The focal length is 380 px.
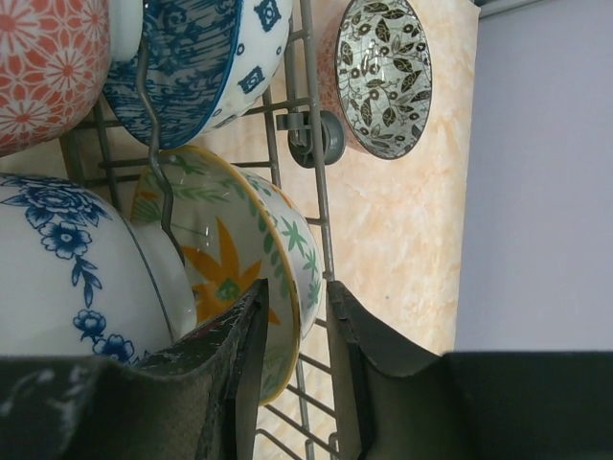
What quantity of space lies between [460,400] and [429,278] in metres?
0.445

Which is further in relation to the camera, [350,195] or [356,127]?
[350,195]

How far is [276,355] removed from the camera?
5.70 inches

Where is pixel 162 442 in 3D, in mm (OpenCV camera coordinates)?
(-17, 24, 43)

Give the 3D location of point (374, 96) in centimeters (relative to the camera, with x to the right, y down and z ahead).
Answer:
(5.8, -11.6, 31.8)

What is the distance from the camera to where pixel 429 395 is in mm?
40

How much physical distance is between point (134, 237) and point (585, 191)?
0.508 m

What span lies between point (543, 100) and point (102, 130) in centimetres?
50.5

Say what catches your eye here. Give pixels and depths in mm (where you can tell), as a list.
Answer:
- yellow bowl [239, 259]
- dish rack [311, 144]: 187 mm

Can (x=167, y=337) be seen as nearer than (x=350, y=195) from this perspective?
Yes

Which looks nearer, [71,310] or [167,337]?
[71,310]

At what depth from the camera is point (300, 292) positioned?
141 millimetres

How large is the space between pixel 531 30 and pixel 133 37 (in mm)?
527

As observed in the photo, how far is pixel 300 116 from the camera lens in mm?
182

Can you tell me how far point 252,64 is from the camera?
0.128 metres

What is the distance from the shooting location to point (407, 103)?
31.2cm

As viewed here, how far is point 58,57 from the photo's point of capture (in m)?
0.099

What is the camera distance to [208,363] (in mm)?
68
